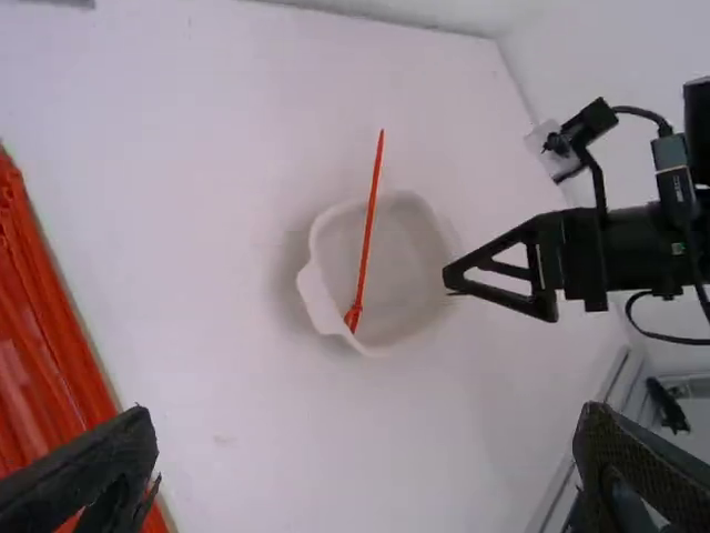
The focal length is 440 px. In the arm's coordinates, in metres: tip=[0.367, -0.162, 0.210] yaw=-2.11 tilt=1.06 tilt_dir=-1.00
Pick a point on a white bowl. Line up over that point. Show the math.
White bowl: pixel (411, 249)
Going straight down, the gripper lands at: (124, 457)
Error right in the picture ≈ 0.253 m
Error up in the picture ≈ 0.226 m
Picture right, in the arm's axes = (cos(yaw), sin(yaw)) = (cos(-2.11), sin(-2.11)) = (-0.513, -0.858)
Picture up, in the arm's axes = (-sin(yaw), cos(yaw)) = (0.858, -0.513)
Move = error right × picture right + error up × picture up = 0.253 × (-0.513, -0.858) + 0.226 × (0.858, -0.513) = (0.064, -0.333) m
New position = tip + move = (0.367, -0.162) + (0.064, -0.333) = (0.431, -0.495) m
Distance to move = √(0.064² + (-0.333)²) = 0.339 m
Lined up before the move (within 0.02 m)? 0.339 ≥ 0.02, so no
